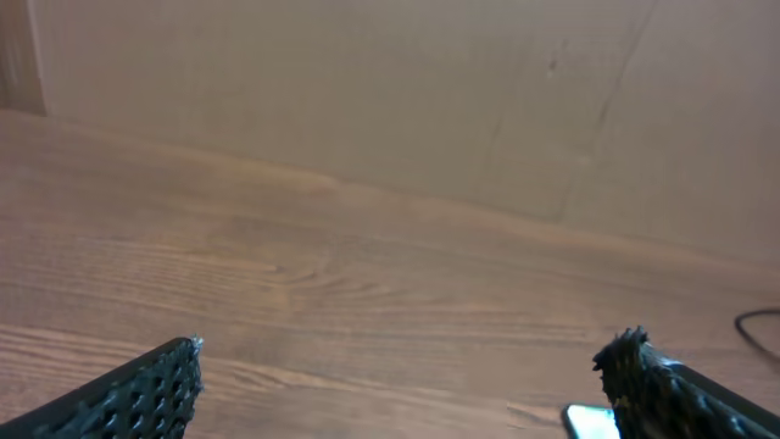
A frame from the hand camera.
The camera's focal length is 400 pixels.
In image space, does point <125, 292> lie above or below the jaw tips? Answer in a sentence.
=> Point <125, 292> appears above the jaw tips in the frame.
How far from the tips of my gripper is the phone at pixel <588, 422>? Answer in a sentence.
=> From the end effector fingertips to the phone at pixel <588, 422> it is 28.7 cm.
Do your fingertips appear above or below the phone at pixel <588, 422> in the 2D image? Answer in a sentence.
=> In the 2D image, the fingertips are above the phone at pixel <588, 422>.
